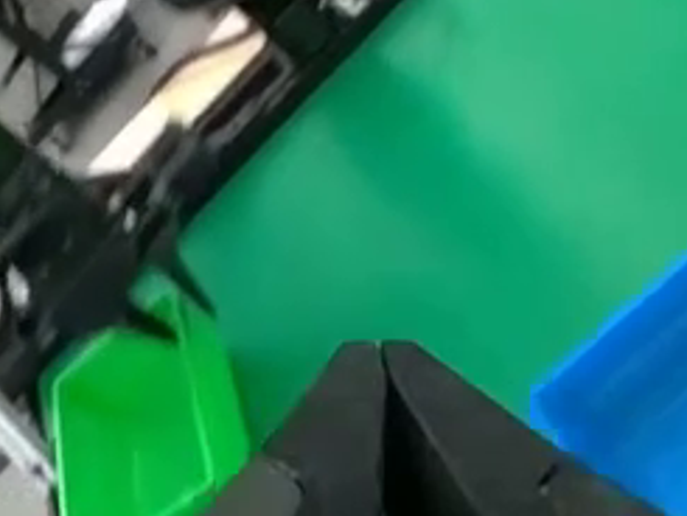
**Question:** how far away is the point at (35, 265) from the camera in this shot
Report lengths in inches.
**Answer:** 17.5 inches

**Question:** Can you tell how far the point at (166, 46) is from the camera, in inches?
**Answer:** 98.2 inches

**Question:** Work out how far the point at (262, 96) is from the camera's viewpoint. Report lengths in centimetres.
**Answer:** 69.3 centimetres

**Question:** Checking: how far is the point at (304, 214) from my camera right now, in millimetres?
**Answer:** 620 millimetres

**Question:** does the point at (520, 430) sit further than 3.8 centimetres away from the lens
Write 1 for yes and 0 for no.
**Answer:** 1

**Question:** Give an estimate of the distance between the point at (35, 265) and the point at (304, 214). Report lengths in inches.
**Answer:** 8.6 inches

